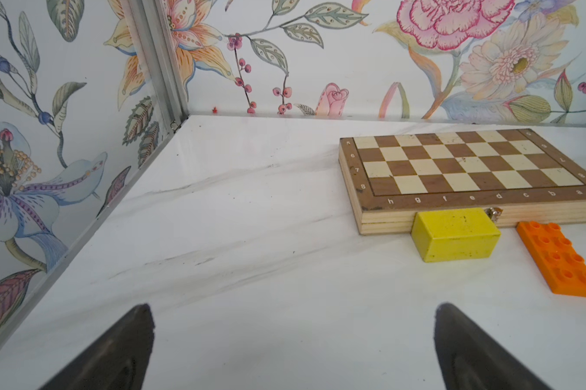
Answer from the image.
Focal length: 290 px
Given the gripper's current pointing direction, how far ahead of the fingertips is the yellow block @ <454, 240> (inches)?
Close to 4.9in.
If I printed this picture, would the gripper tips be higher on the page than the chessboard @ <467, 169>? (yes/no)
No.
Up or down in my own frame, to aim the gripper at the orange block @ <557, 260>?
Shift down.
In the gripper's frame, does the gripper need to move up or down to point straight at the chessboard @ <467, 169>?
Move down.
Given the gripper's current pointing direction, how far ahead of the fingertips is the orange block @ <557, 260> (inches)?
Close to 4.5in.
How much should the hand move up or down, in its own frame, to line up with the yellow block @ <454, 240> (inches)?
You'd move 3.1in down.
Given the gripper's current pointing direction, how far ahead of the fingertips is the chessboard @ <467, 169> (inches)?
Close to 8.0in.
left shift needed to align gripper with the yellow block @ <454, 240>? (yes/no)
no
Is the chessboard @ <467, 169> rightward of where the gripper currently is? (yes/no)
yes
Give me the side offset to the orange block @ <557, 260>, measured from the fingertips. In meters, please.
Around 0.218m to the right.
